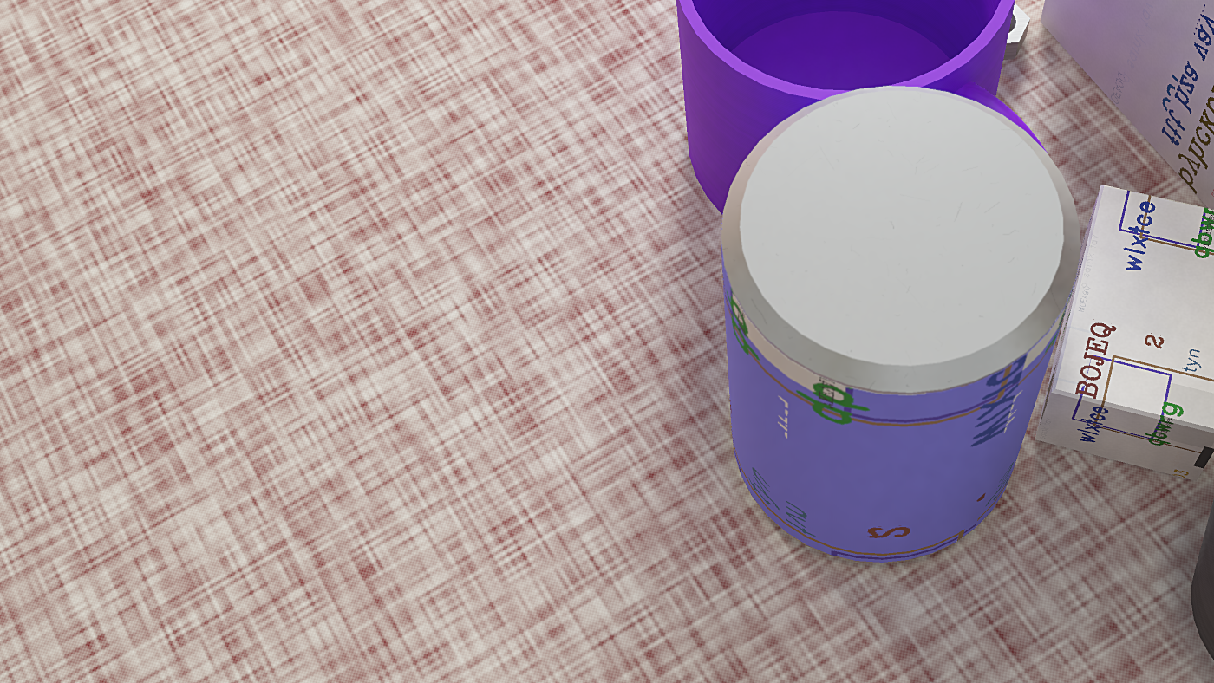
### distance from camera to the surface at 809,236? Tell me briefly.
I'd say 34.6 cm.

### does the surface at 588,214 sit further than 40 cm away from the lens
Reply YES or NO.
YES.

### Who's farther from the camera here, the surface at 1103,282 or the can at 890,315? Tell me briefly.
The surface at 1103,282 is deeper.

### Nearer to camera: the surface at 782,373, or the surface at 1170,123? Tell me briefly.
Going with the surface at 782,373.

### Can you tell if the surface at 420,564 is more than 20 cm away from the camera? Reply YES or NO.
YES.

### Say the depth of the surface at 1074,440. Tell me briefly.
That's 43.1 cm.

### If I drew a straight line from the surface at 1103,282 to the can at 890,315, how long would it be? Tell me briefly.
About 11.1 cm apart.

